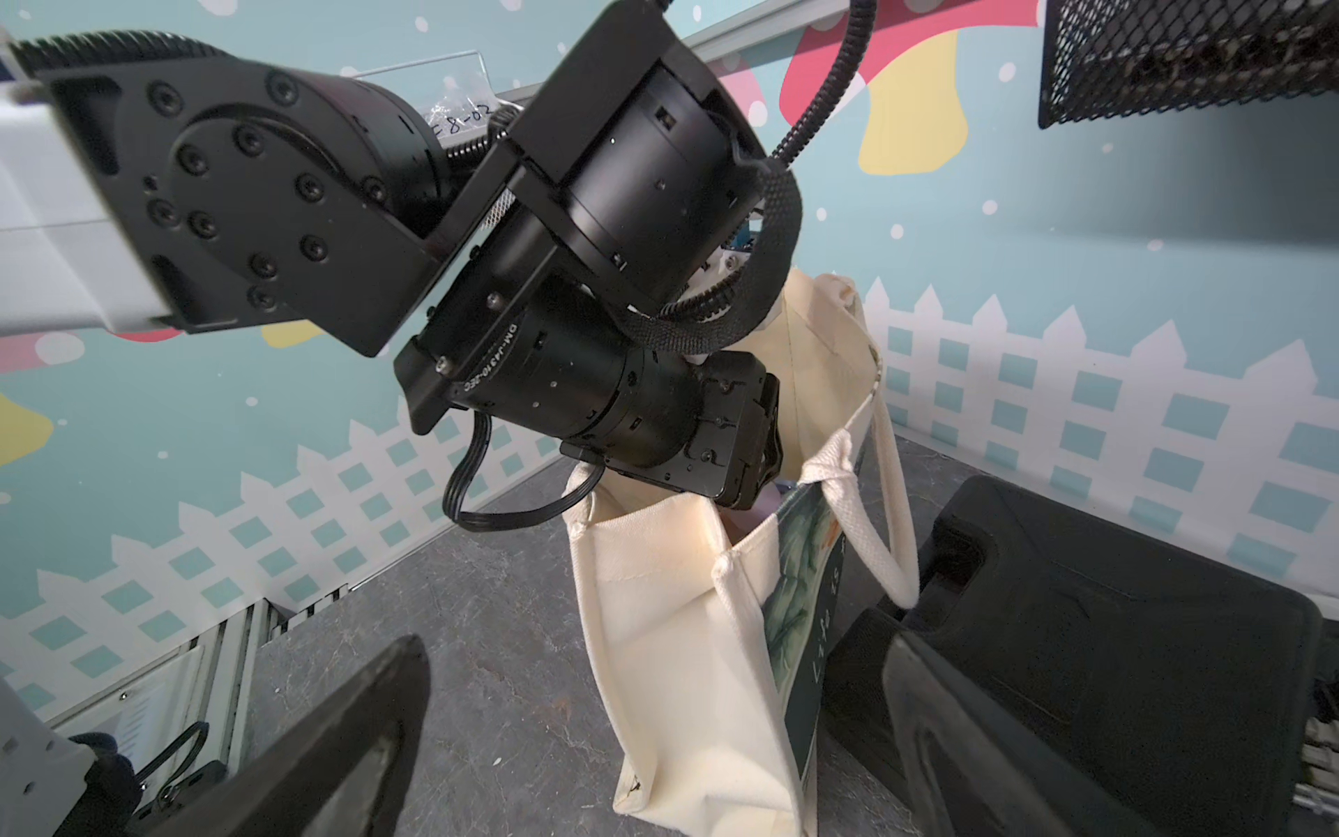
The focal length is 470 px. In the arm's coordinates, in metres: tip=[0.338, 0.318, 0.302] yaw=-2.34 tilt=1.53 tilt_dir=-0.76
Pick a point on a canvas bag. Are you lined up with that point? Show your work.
Canvas bag: at (694, 780)
Where the gripper would land if lowered straight down: below the image
Offset right in the image ≈ -0.035 m
Offset up in the image ≈ 0.093 m
Image right, in the arm's axes = (cos(yaw), sin(yaw)) = (cos(-2.34), sin(-2.34)) = (-0.696, -0.718)
Image up, in the arm's axes = (-sin(yaw), cos(yaw)) = (0.718, -0.696)
Move = offset right × image right + offset up × image up = -0.035 × (-0.696, -0.718) + 0.093 × (0.718, -0.696) = (0.091, -0.040) m
Goal = tip + move = (0.338, 0.318) + (0.091, -0.040) = (0.429, 0.278) m
Distance to move = √(0.091² + (-0.040)²) = 0.099 m
Lined up (within 0.02 m)? 0.099 ≥ 0.02, so no
